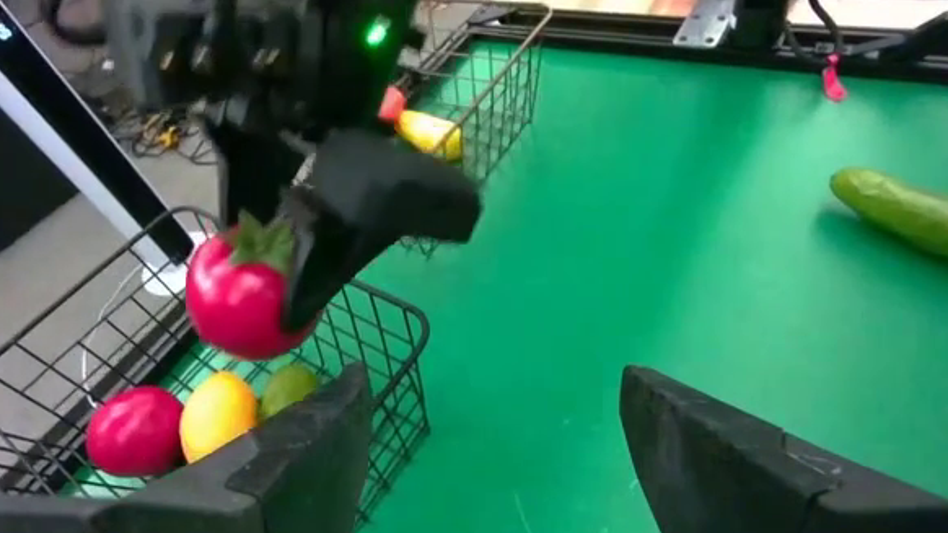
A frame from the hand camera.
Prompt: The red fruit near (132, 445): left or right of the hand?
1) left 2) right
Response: 1)

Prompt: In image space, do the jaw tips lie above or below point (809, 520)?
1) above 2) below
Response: 1)

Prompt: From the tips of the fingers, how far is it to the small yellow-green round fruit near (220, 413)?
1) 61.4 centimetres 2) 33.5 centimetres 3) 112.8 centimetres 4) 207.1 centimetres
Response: 2)

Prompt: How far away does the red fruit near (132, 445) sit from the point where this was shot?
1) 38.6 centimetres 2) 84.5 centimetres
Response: 1)

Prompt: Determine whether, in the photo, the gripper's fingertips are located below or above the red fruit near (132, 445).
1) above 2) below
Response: 1)

